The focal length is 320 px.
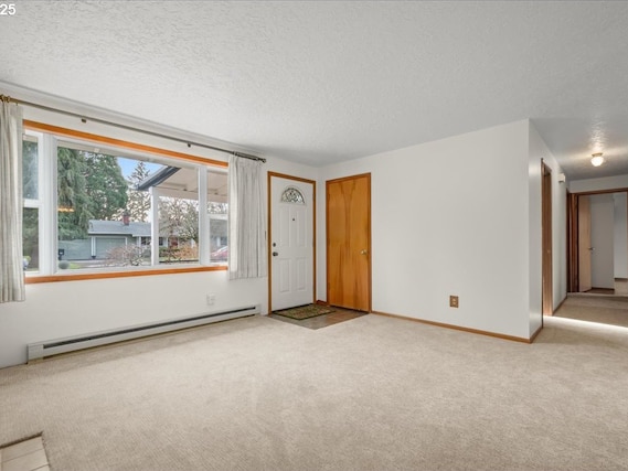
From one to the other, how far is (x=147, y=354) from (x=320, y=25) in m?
3.12

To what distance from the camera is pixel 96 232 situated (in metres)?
3.33

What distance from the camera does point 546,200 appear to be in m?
4.45

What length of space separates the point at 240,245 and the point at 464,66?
3.22 metres

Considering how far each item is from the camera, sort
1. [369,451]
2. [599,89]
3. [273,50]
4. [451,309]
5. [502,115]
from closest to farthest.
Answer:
[369,451]
[273,50]
[599,89]
[502,115]
[451,309]

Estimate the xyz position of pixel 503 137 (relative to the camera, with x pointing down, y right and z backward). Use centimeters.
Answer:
(-109, 211, -350)

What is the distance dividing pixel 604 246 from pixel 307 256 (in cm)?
685

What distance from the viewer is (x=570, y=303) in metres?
5.44

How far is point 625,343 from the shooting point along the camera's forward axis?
130 inches

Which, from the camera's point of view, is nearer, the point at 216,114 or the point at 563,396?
the point at 563,396

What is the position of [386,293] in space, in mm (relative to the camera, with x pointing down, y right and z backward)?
(850, 1063, -4620)

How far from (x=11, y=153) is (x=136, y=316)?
1.85 meters

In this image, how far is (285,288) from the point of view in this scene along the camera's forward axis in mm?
5092

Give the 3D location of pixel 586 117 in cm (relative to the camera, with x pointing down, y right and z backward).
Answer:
(-123, 285, -329)

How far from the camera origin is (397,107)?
10.2 ft

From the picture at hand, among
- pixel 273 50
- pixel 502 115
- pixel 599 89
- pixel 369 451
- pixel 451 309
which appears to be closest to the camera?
pixel 369 451

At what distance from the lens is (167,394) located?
228 cm

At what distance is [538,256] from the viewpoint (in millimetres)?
3600

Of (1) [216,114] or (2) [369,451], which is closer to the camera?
(2) [369,451]

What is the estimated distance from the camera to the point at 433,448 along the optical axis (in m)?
1.67

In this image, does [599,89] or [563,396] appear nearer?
[563,396]

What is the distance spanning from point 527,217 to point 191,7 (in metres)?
3.50

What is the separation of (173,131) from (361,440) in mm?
3653
